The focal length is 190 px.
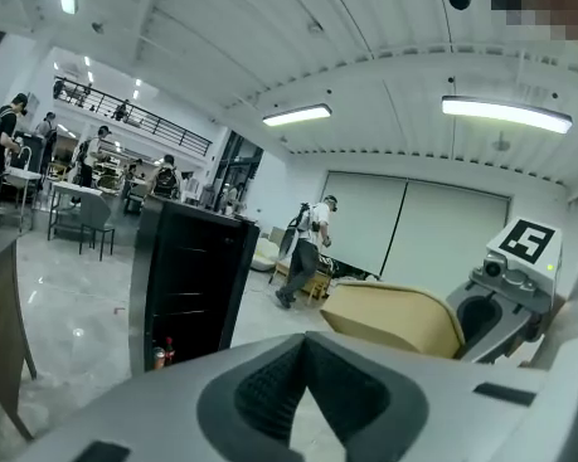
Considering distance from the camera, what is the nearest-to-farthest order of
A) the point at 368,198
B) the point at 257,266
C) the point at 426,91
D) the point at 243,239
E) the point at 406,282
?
the point at 243,239 → the point at 426,91 → the point at 406,282 → the point at 368,198 → the point at 257,266

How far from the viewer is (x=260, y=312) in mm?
2276

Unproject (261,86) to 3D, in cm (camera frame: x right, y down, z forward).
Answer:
(-44.0, -214.9, 245.0)

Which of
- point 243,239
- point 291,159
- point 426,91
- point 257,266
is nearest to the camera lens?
point 243,239

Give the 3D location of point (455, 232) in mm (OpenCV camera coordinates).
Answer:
(2680, 0, 2441)

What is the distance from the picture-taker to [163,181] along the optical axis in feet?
8.38

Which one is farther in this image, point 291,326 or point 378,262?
point 378,262

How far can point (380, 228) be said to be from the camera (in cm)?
324.3

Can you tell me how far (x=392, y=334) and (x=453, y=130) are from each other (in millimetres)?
2957

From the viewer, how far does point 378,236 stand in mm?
3254

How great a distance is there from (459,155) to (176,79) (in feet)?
15.51

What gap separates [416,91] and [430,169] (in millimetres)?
1608

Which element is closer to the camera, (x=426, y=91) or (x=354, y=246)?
(x=426, y=91)

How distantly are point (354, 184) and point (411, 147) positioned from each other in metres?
1.31

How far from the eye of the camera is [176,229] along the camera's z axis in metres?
0.73

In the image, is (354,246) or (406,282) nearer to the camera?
(406,282)

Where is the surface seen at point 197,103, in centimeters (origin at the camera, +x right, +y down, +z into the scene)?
(-171.4, -233.5, 299.5)

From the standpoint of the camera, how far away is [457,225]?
2429 millimetres

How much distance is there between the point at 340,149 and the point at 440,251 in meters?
2.73

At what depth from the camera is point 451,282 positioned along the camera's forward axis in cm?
235.7

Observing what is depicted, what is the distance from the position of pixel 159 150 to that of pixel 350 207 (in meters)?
7.40

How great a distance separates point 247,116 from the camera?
337.2 centimetres

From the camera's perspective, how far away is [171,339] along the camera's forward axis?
2.564 feet
